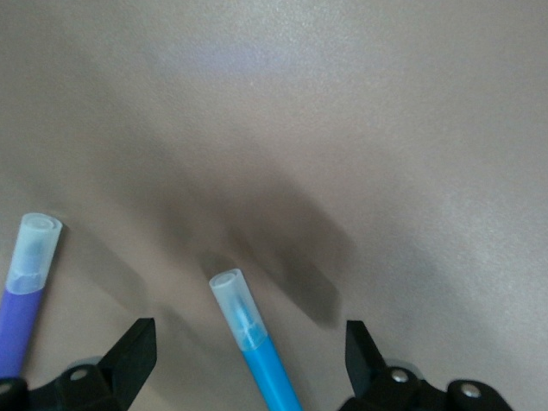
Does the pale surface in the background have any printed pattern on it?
No, it looks plain, with only soft shadows and a faint sheen across it.
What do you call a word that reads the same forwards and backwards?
A palindrome
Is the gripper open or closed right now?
Open, jaws apart
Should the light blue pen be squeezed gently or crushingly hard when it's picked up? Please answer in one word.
Gently
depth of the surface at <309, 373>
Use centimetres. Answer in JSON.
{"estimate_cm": 16.7}
